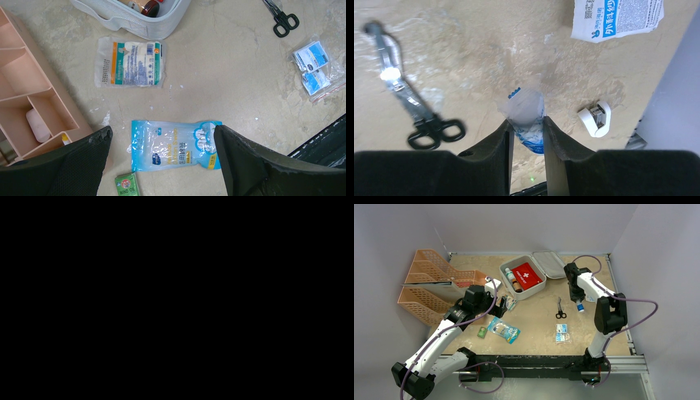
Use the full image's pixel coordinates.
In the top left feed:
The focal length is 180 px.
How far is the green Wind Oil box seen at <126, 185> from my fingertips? around 21.2 centimetres
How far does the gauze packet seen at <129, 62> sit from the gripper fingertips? around 21.8 centimetres
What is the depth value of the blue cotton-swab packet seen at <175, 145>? around 31.9 centimetres
